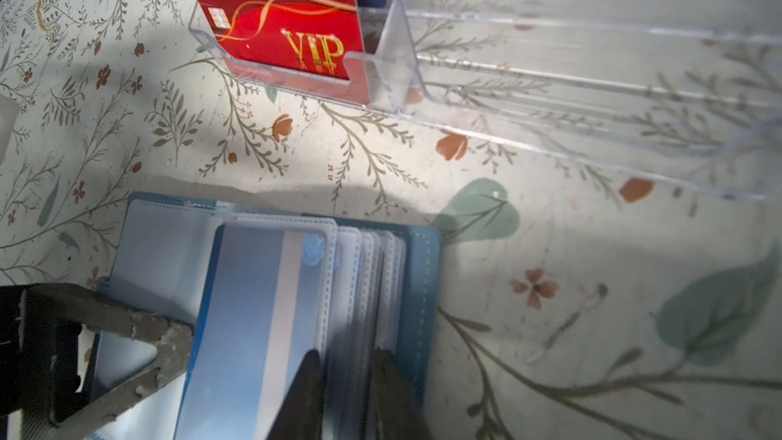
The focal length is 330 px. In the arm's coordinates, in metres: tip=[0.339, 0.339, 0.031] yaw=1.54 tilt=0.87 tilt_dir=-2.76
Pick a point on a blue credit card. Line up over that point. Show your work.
Blue credit card: at (248, 327)
Where the gripper would land: (347, 369)
Offset right in the picture ≈ -0.032 m
Offset up in the picture ≈ 0.010 m
Picture right, in the arm's axes = (cos(yaw), sin(yaw)) = (cos(1.54), sin(1.54)) = (0.031, 1.000)
Picture up, in the arm's axes = (-sin(yaw), cos(yaw)) = (-1.000, 0.031)
Move = offset right · picture right + offset up · picture up = -0.032 · (0.031, 1.000) + 0.010 · (-1.000, 0.031) = (-0.011, -0.032) m
Goal = tip + move = (0.339, 0.339) + (-0.011, -0.032) = (0.328, 0.307) m
Length of the move = √((-0.011)² + (-0.032)²) = 0.034 m
Already lined up (within 0.02 m)? 0.034 ≥ 0.02, so no
